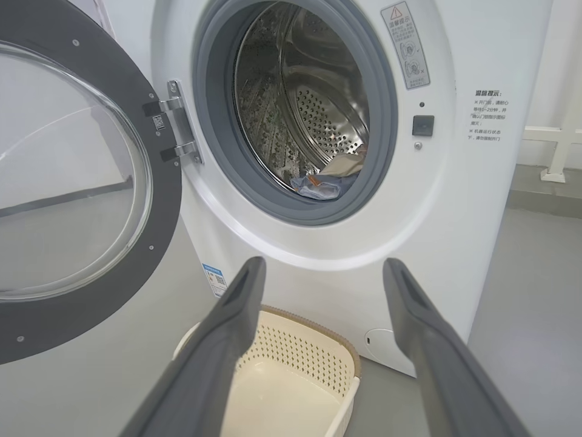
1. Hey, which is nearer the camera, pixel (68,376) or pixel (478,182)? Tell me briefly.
It's pixel (478,182).
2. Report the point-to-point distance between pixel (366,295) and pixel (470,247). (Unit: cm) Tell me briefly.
It comes to 18 cm.
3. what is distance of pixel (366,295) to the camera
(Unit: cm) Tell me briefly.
The depth is 47 cm.
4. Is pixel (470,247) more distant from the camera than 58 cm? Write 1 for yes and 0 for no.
0
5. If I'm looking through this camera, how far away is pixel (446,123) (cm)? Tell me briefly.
30 cm, roughly.
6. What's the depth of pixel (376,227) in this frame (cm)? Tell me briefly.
The camera is 42 cm from pixel (376,227).
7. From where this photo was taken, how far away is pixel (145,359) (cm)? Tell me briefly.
Roughly 66 cm from the viewpoint.
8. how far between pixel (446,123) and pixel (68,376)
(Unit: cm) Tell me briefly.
Best guess: 85 cm.
